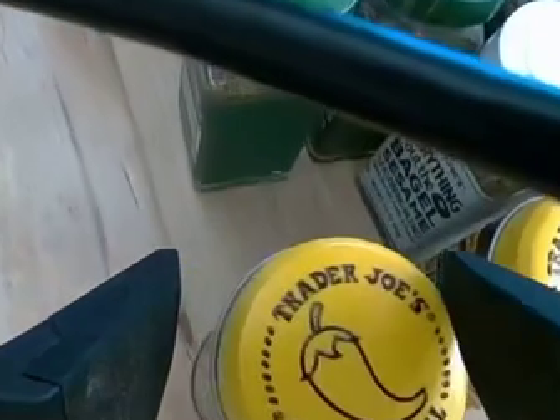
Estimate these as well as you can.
Sideways distance, fingertips to the yellow-lidded jar located at (363, 367)?
=> 0.8 centimetres to the right
In this picture, how far from the camera is the yellow-lidded jar located at (363, 367)?
=> around 9.6 centimetres
vertical distance from gripper axis to the yellow-lidded jar located at (363, 367) (tool frame)?
=> 0.9 centimetres down
